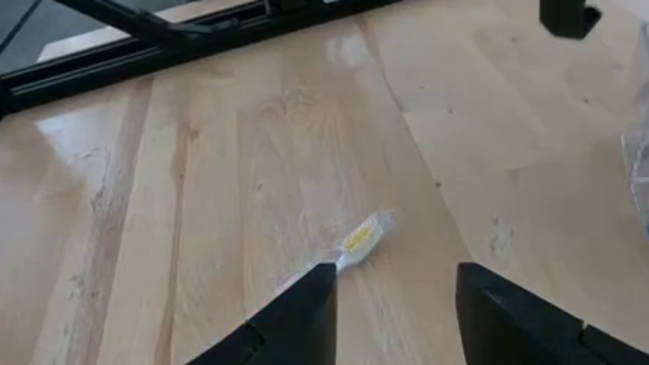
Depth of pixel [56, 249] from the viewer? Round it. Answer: 38 centimetres.
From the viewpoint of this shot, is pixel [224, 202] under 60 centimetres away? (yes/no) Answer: Yes.
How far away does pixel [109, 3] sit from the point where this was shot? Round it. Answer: 52 centimetres.
